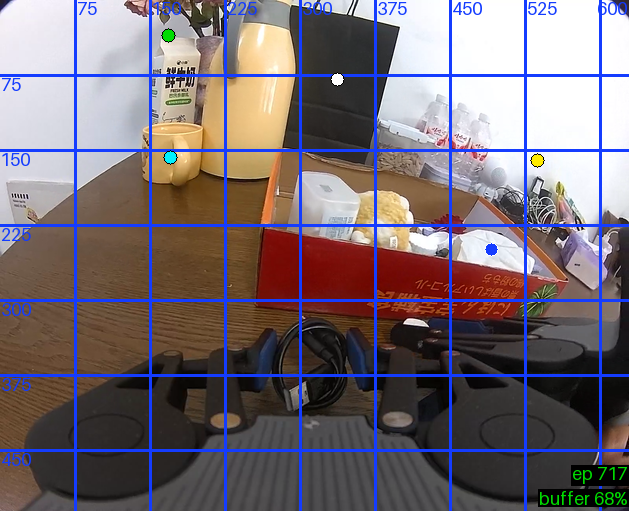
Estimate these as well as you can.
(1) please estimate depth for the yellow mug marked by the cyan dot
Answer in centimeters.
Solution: 35.2 centimeters
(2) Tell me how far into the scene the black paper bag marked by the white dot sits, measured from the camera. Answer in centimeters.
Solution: 47.3 centimeters
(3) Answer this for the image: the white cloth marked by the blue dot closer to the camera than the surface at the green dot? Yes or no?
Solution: Yes
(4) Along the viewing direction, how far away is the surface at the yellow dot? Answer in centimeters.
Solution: 64.7 centimeters
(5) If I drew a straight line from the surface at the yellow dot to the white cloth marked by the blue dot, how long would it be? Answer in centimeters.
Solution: 66.5 centimeters
